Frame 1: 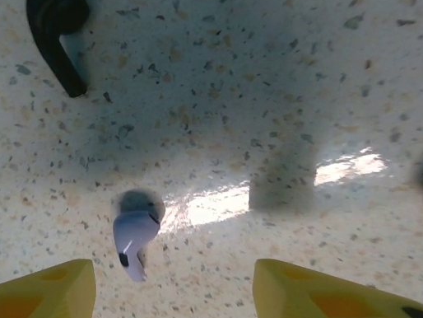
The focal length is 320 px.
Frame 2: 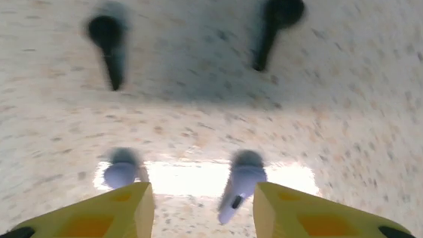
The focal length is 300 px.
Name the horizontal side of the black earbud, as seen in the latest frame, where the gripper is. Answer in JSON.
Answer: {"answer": "right"}
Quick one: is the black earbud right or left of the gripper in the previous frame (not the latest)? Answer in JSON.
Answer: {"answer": "left"}
